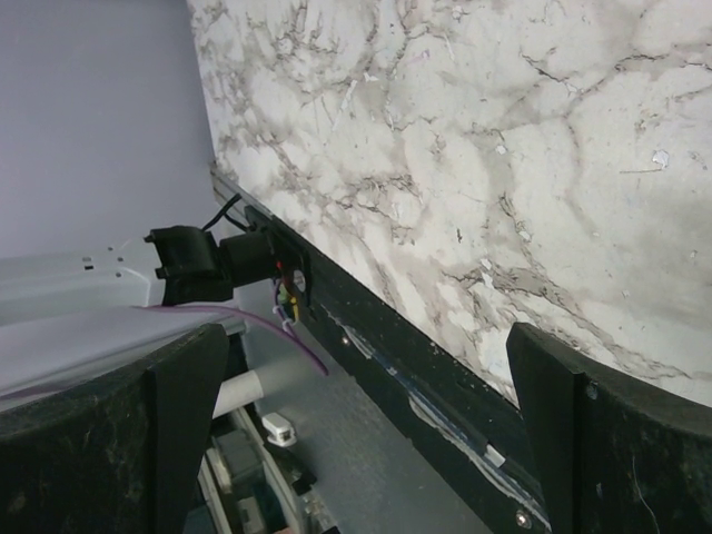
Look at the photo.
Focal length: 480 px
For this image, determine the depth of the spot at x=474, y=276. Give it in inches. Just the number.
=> 11.4
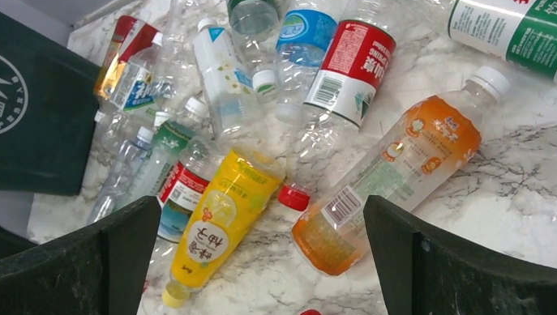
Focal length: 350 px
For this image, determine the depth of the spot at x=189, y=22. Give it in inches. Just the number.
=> 21.0
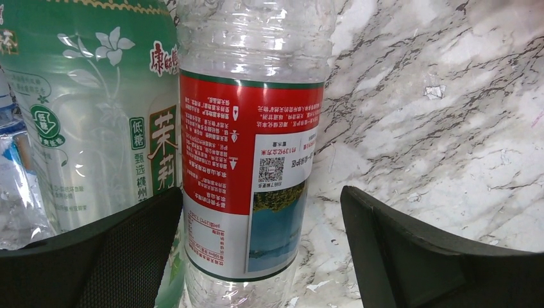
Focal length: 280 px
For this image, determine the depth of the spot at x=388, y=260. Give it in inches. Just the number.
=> 3.6
